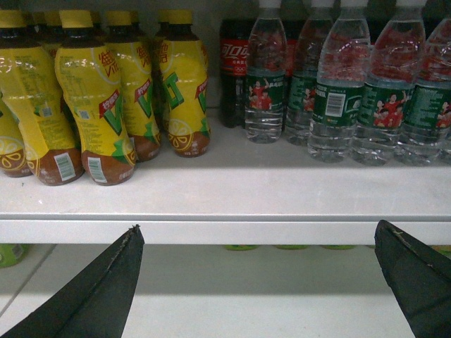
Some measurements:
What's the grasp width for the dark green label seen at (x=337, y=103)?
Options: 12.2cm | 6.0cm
6.0cm

